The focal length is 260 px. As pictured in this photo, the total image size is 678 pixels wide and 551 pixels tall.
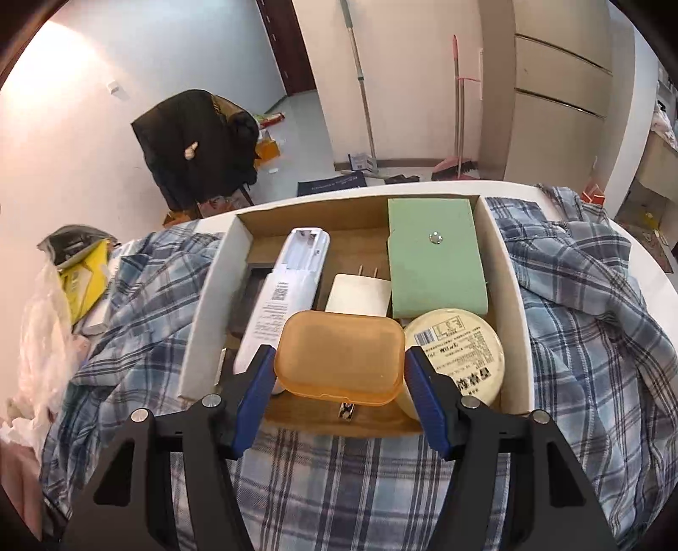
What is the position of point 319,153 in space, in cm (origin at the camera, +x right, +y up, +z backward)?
(-14.7, 101.3, -185.5)

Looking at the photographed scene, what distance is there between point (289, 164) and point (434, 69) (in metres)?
1.27

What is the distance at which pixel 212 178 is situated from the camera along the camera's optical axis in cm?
116.2

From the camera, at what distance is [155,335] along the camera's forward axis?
0.22 meters

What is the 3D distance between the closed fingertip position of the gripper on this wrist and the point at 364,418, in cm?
6.6

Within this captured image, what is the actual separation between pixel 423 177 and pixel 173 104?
1.45m

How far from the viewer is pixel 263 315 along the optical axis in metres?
0.17

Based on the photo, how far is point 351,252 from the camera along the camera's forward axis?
23.2 centimetres

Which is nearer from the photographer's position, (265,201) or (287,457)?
(287,457)

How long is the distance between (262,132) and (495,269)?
88.67 inches

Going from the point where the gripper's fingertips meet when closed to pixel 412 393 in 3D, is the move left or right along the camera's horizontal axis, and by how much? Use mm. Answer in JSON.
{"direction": "right", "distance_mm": 30}

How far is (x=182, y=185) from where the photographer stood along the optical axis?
1.16 m

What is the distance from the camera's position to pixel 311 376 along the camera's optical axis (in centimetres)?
10.8

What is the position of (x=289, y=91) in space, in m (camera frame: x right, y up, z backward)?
(-0.772, 3.020, -3.253)

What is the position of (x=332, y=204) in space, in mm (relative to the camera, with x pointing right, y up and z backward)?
(-5, 70, -225)

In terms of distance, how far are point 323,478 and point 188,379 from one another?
122 millimetres

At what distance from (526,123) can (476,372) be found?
3.793ft

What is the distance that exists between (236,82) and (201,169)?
2047 mm

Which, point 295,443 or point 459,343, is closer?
point 459,343

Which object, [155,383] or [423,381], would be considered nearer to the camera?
[423,381]

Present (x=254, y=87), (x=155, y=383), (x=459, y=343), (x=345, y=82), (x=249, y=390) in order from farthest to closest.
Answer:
1. (x=254, y=87)
2. (x=345, y=82)
3. (x=155, y=383)
4. (x=459, y=343)
5. (x=249, y=390)

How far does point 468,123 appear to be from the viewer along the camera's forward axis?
1151 millimetres

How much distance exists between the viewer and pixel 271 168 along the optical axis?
1.87 metres

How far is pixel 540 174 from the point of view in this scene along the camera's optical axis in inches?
34.37

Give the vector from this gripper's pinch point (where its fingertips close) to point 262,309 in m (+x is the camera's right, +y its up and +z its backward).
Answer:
(-0.054, 0.018, -0.046)

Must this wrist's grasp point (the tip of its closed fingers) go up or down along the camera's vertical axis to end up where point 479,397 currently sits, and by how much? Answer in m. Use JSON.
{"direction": "down", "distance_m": 0.024}

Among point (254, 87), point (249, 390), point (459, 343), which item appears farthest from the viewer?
point (254, 87)
